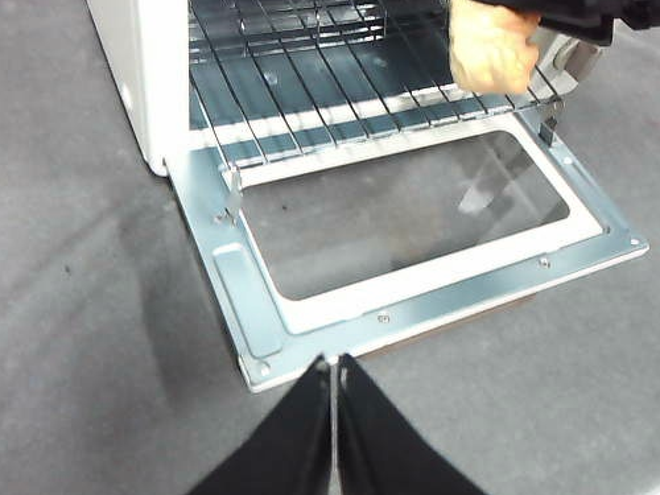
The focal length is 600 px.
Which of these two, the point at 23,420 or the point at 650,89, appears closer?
the point at 23,420

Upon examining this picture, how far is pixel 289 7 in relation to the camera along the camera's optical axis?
1.622ft

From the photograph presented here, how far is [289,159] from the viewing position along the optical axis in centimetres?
42.1

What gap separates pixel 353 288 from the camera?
346 mm

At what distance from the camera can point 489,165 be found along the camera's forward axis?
0.48m

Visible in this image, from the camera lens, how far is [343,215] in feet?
1.40

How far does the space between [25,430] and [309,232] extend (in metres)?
0.20

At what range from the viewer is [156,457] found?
31.8 centimetres

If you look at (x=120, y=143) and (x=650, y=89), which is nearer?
(x=120, y=143)

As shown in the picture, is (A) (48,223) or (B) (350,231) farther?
(B) (350,231)

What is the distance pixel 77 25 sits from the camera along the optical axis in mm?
478

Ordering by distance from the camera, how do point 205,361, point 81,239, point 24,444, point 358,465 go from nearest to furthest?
point 358,465
point 24,444
point 205,361
point 81,239

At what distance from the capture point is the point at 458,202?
0.46 metres

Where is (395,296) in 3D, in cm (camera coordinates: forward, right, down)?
(34.8, 3.8, 2.8)

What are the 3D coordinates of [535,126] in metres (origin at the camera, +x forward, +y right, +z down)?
(0.510, 0.175, -0.104)

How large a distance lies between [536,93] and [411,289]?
24.5 cm

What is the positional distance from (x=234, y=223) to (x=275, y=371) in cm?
9.4

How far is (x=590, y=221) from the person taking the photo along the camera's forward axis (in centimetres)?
42.7

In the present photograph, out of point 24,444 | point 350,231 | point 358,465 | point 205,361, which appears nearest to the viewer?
point 358,465

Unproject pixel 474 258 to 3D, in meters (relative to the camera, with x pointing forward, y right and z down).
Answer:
(0.378, 0.091, 0.007)

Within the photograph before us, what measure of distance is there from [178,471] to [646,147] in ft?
1.54

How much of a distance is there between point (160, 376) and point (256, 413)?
5.8 centimetres

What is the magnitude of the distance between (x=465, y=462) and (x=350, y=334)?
0.340 ft
